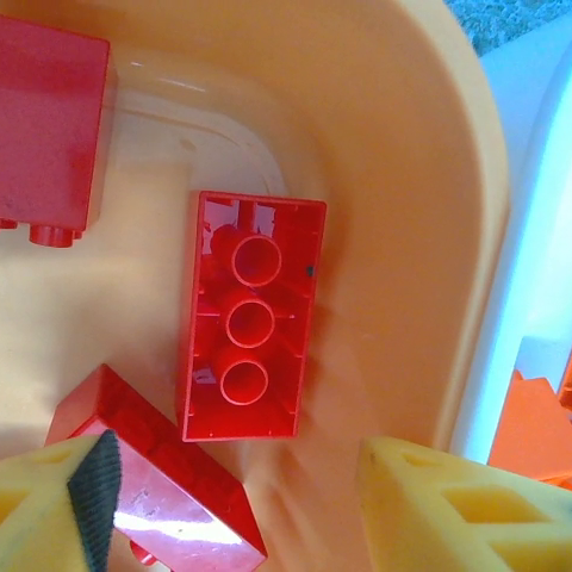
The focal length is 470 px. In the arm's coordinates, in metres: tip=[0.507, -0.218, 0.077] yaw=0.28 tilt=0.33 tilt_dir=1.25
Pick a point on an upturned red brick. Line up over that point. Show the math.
Upturned red brick: at (254, 317)
Where the gripper would land: (211, 396)
Error right in the image: about 0.011 m
Error up in the image: about 0.022 m
Image right, in the arm's axes = (cos(yaw), sin(yaw)) = (cos(0.28), sin(0.28)) = (0.961, 0.276)
Image up, in the arm's axes = (-sin(yaw), cos(yaw)) = (-0.276, 0.961)
Move = error right * image right + error up * image up = 0.011 * (0.961, 0.276) + 0.022 * (-0.276, 0.961) = (0.004, 0.024) m
Goal = tip + move = (0.507, -0.218) + (0.004, 0.024) = (0.511, -0.194) m
Length of the move = sqrt(0.004^2 + 0.024^2) = 0.024 m
Lined up to begin with (within 0.02 m)? 0.024 >= 0.02, so no
